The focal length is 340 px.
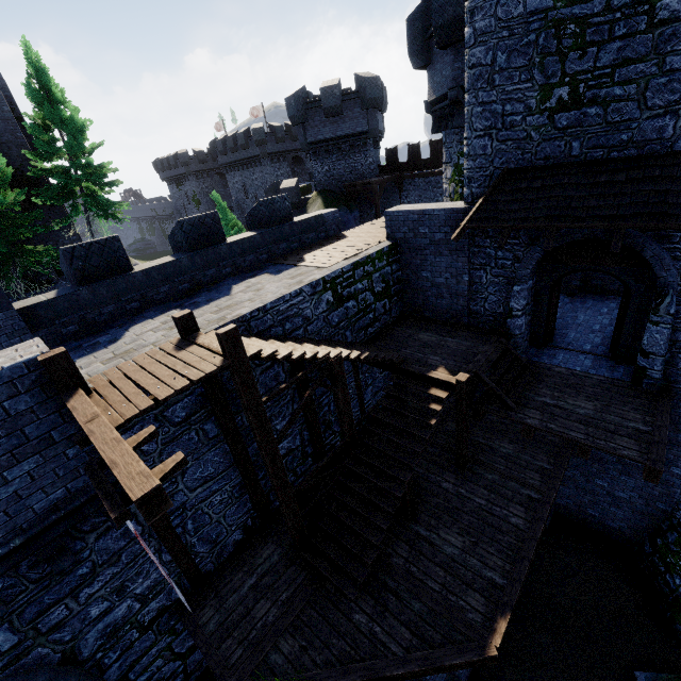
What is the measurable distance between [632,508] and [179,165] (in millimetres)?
64968

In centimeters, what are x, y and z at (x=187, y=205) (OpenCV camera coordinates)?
(-2658, -2343, 5928)

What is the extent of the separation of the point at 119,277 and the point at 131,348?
9.14 feet

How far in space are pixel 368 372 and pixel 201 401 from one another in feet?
20.5

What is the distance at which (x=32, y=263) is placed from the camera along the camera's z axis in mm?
21094

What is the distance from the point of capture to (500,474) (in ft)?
32.8

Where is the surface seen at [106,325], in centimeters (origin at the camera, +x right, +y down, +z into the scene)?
(-611, -40, 891)

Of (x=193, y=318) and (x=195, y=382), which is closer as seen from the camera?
(x=195, y=382)

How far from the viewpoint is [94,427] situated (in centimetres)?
421

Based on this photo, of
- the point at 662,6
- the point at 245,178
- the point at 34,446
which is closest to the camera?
the point at 34,446

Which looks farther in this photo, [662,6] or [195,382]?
[662,6]

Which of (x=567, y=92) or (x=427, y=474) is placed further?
(x=427, y=474)

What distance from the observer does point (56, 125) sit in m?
20.5

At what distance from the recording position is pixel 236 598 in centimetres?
817

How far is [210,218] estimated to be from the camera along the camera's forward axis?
35.1 ft

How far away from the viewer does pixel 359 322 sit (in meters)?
11.3

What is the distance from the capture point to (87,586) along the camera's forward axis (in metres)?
6.66

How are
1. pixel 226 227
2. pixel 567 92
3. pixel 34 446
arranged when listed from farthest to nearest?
pixel 226 227
pixel 567 92
pixel 34 446

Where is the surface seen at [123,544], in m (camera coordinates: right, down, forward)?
(-4.46, 4.20, 7.01)

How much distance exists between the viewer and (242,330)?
801cm

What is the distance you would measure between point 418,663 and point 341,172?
28524mm

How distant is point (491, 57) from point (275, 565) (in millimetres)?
13588

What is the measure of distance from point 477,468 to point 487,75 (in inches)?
415
